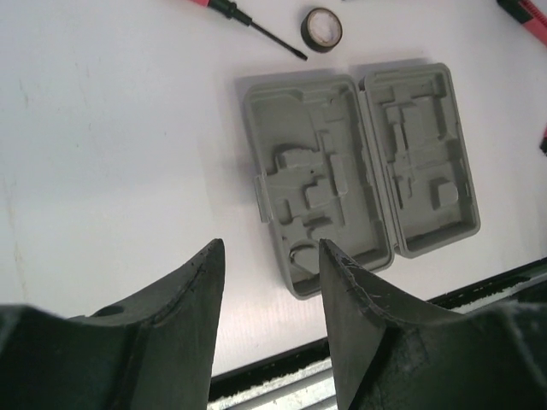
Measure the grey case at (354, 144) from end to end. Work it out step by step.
Real size ~ 20.0 cm
Endpoints: (341, 76), (380, 269)
Size in pixels = sqrt((380 - 341)**2 + (269 - 76)**2) = 197 px
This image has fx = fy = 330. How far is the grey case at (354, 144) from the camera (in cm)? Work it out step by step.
Depth = focal length * real size / size in pixels = 330 * 20.0 / 197 = 33.5 cm
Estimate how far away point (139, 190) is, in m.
0.283
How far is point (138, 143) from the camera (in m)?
0.284
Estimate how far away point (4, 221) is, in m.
0.249
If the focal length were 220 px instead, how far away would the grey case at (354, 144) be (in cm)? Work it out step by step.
Depth = focal length * real size / size in pixels = 220 * 20.0 / 197 = 22.3 cm
